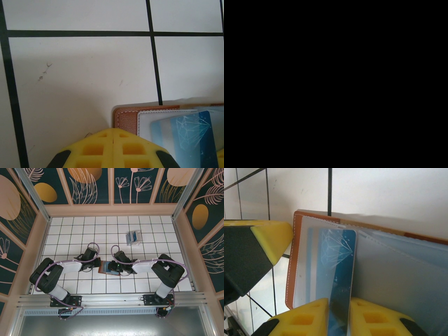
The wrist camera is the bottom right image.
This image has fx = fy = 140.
Q: whats the distance gripper tips -> the blue credit card near column 341, row 259
Use inches. Digits only.
A: 1.3
